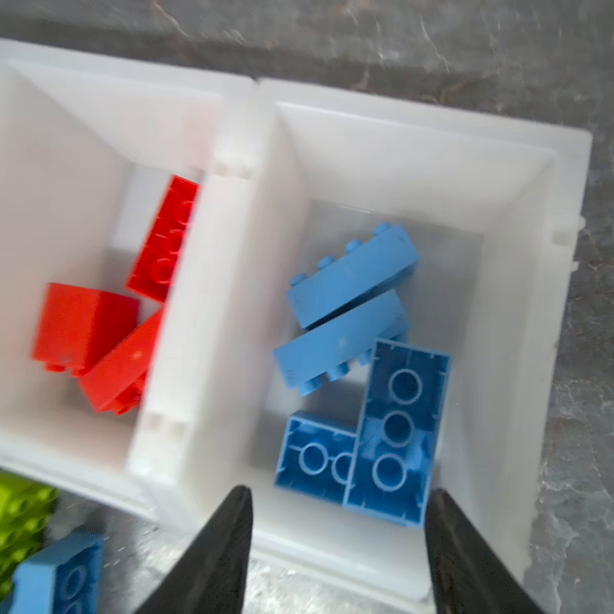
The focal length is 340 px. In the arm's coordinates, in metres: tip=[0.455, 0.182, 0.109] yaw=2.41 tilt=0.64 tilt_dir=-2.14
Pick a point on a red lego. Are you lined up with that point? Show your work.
Red lego: at (89, 318)
Where the gripper would land if lowered straight down: (351, 459)
Error right in the image ~ -0.134 m
Error up in the image ~ 0.058 m
Image right, in the arm's axes = (cos(yaw), sin(yaw)) = (cos(2.41), sin(2.41)) = (-0.744, 0.668)
Image up, in the arm's axes = (-sin(yaw), cos(yaw)) = (-0.668, -0.744)
Move = error right * image right + error up * image up = -0.134 * (-0.744, 0.668) + 0.058 * (-0.668, -0.744) = (0.061, -0.133) m
New position = tip + move = (0.455, 0.182) + (0.061, -0.133) = (0.516, 0.049) m
Length of the move = sqrt(0.061**2 + (-0.133)**2) = 0.146 m
Lined up (within 0.02 m)? 0.146 >= 0.02, so no
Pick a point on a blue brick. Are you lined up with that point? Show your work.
Blue brick: at (410, 372)
Where the gripper would land if lowered straight down: (351, 459)
Error right in the image ~ 0.024 m
Error up in the image ~ 0.033 m
Image right, in the arm's axes = (cos(yaw), sin(yaw)) = (cos(2.41), sin(2.41)) = (-0.744, 0.668)
Image up, in the arm's axes = (-sin(yaw), cos(yaw)) = (-0.668, -0.744)
Move = error right * image right + error up * image up = 0.024 * (-0.744, 0.668) + 0.033 * (-0.668, -0.744) = (-0.040, -0.009) m
New position = tip + move = (0.455, 0.182) + (-0.040, -0.009) = (0.415, 0.173) m
Length of the move = sqrt((-0.040)**2 + (-0.009)**2) = 0.041 m
Lined up (within 0.02 m)? 0.041 >= 0.02, so no
